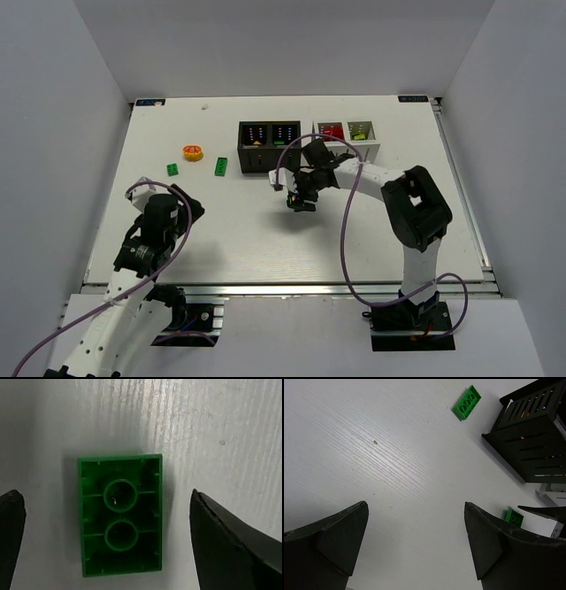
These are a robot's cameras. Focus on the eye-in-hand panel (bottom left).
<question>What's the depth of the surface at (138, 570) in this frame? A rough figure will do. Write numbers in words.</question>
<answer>Fifteen centimetres</answer>
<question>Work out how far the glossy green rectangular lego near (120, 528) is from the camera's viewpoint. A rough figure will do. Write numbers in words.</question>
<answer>Fifteen centimetres</answer>
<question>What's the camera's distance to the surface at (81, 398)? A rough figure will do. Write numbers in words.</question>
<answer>Fifteen centimetres</answer>
